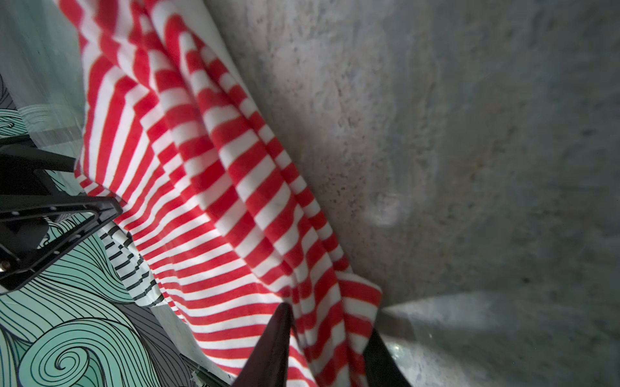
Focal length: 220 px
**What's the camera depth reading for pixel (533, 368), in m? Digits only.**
0.061

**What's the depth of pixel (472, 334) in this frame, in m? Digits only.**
0.067

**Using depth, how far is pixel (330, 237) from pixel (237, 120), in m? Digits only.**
0.051

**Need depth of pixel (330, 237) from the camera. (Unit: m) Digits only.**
0.081

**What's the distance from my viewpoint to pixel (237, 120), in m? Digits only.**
0.075

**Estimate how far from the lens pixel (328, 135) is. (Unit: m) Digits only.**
0.068

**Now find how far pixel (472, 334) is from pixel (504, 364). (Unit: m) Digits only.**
0.011

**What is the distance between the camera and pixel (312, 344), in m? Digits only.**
0.076

